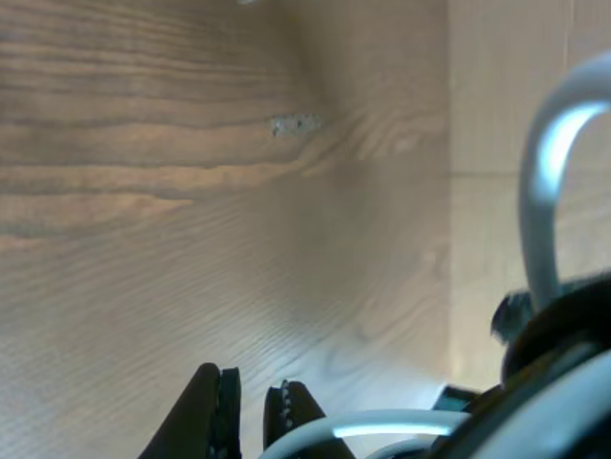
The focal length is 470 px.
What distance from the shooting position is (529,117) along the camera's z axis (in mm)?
774

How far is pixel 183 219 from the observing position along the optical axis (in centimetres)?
29.1

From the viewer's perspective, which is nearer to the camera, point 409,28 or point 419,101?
point 409,28

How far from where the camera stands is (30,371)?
0.678ft

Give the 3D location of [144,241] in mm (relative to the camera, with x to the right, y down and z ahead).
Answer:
(-94, 7, 263)

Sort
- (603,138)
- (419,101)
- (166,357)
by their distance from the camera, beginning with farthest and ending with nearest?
(603,138)
(419,101)
(166,357)

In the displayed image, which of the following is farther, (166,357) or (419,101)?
(419,101)

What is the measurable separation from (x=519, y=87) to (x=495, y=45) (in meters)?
0.077

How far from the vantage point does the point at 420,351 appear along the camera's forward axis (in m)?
0.758

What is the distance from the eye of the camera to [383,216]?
1.922 feet

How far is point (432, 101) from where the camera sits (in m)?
0.738

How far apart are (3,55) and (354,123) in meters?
0.363

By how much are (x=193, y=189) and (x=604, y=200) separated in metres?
0.690

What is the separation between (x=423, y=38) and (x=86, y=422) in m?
0.652

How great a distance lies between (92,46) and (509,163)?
28.47 inches

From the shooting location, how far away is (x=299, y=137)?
0.407m

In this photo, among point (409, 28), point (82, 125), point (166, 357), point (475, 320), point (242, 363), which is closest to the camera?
point (82, 125)

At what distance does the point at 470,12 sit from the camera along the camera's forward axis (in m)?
0.780

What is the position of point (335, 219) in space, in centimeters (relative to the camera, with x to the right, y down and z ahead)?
(2.9, -1.0, 47.6)

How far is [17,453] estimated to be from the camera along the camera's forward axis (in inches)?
7.98

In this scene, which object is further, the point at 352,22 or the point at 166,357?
the point at 352,22

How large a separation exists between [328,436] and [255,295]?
11.79 inches

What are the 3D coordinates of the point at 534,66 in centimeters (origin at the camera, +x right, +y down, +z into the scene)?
(34.8, -24.9, 75.7)
